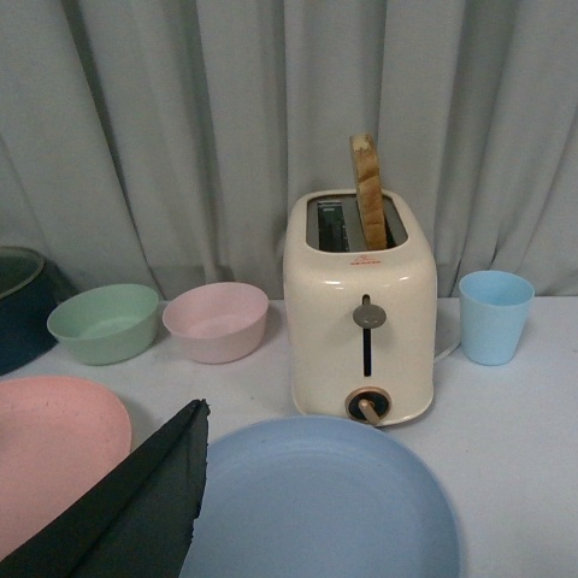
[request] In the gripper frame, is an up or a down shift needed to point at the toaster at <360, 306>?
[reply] down
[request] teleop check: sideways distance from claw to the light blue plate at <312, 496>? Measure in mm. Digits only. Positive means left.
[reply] 35
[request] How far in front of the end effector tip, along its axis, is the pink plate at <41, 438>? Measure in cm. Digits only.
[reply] 23.1
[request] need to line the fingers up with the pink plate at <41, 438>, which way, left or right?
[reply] left
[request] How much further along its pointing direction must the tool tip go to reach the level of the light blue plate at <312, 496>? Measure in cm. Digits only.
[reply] 16.8
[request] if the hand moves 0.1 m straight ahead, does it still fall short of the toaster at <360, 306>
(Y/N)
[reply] Y
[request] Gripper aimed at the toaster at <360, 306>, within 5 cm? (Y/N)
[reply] N
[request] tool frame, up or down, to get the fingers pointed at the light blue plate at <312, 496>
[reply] down
